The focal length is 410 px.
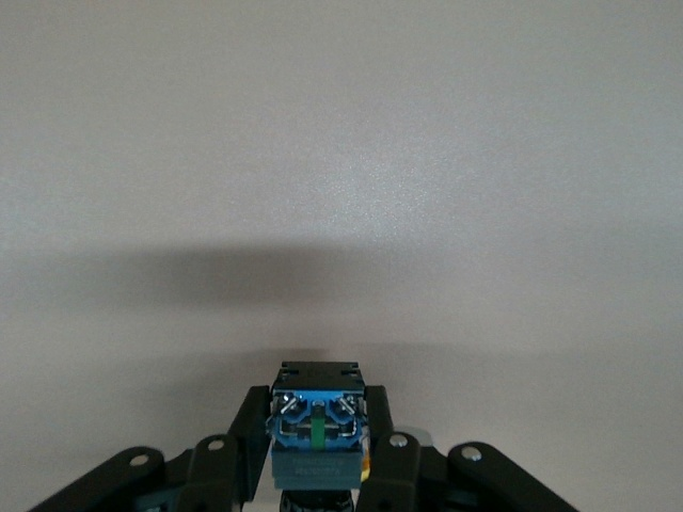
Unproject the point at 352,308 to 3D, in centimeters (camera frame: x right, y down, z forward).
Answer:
(0.4, 2.5, 20.0)

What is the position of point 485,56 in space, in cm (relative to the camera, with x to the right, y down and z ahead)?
(6.8, -9.7, 19.7)

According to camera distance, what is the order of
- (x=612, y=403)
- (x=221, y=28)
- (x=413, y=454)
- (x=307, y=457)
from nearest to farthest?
(x=413, y=454)
(x=307, y=457)
(x=221, y=28)
(x=612, y=403)

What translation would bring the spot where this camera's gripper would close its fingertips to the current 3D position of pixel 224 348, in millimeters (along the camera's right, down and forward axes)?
(-46, -16, 34)

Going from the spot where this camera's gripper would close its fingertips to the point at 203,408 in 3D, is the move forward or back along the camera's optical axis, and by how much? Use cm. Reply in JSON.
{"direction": "forward", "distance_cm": 3.5}

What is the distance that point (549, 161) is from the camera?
20.2cm

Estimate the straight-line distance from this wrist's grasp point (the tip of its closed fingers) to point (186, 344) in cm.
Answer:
7.5

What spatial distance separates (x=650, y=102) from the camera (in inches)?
7.99

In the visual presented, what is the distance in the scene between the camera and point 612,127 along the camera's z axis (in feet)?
0.665

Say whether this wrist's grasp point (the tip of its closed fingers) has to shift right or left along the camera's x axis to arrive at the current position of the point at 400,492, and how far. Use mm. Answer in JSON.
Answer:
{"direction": "right", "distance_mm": 23}

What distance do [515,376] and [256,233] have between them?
0.483 ft

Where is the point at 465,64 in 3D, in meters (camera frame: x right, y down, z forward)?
(0.058, -0.093, 0.196)

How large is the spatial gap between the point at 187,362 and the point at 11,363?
0.081 meters

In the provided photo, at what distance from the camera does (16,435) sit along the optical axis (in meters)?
0.194

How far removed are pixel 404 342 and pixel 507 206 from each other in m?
0.084

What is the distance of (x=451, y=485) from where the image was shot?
0.342ft

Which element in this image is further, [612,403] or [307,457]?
[612,403]

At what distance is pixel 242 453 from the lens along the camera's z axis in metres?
0.121

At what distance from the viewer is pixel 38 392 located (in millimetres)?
194

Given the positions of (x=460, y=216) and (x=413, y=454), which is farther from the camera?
(x=460, y=216)

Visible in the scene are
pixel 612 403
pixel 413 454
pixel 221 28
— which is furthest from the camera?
pixel 612 403

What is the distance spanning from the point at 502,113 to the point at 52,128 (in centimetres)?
21.0

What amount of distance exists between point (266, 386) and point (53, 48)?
17.8 cm

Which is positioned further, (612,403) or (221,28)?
(612,403)

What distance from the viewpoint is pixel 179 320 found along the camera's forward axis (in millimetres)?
196

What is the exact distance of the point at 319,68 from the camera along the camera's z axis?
0.193 metres

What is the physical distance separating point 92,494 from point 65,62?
183mm
